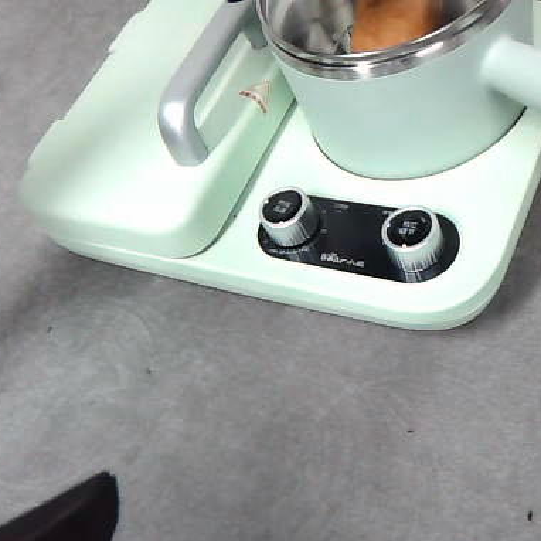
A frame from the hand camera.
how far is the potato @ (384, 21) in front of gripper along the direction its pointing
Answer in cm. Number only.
29.7
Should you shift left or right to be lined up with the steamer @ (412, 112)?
right
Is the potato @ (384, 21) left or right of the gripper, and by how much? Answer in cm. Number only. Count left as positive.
-1.8
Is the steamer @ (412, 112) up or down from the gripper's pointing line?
up
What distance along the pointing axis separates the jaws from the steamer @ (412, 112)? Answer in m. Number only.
0.275
